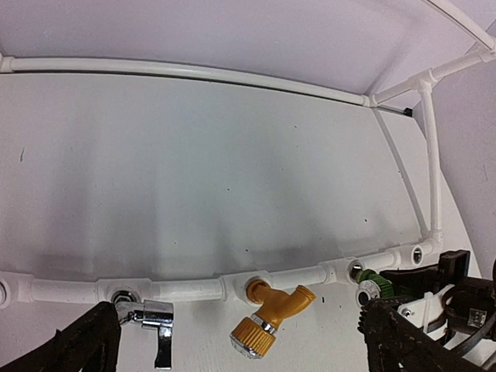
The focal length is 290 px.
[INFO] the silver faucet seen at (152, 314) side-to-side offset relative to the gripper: 8.6 cm left
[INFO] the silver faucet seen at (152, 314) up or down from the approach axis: down
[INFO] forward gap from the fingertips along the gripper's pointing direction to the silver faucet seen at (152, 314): 9.5 cm
